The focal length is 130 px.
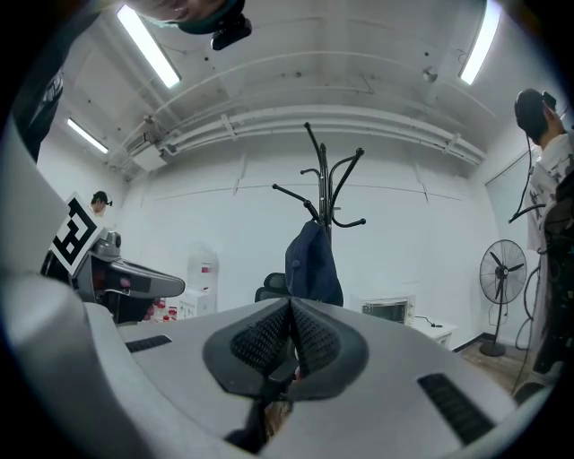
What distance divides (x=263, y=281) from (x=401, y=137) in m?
2.573

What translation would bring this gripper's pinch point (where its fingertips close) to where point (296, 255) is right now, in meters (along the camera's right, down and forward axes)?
(0.025, 0.004, 0.204)

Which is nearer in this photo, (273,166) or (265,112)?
(265,112)

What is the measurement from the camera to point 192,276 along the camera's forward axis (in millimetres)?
1268

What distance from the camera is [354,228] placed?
4.708ft

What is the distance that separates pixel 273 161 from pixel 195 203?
1377 mm

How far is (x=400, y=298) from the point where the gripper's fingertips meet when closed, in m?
1.069

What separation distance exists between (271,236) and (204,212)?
110.0 cm

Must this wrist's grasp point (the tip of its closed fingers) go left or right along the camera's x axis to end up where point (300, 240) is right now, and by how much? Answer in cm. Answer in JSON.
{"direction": "right", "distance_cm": 3.5}

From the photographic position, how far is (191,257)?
1.317 metres

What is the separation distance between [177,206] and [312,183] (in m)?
2.255

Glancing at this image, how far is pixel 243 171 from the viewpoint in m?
1.927

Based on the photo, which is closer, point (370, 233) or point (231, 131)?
point (370, 233)

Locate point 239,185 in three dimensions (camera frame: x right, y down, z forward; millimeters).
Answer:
(-716, -656, 1852)

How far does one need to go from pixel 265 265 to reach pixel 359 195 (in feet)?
4.600

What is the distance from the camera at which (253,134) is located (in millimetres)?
1636

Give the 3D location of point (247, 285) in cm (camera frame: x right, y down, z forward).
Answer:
(-45.7, 61.1, 140.9)

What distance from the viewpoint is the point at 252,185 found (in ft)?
5.960

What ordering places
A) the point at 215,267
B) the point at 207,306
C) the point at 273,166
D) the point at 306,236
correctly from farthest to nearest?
the point at 273,166
the point at 215,267
the point at 207,306
the point at 306,236

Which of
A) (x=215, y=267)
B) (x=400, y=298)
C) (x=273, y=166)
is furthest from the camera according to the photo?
(x=273, y=166)

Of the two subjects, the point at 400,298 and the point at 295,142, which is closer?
the point at 400,298

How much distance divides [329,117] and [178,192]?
8.924ft

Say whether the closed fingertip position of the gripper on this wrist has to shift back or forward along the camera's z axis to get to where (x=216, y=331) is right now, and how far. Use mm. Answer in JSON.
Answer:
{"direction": "back", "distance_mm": 54}

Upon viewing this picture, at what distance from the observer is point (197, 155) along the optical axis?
7.423 feet

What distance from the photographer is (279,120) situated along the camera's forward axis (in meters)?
1.461

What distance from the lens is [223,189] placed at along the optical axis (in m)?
1.868

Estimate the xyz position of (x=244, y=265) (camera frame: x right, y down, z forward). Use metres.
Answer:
(-0.500, 0.403, 1.478)
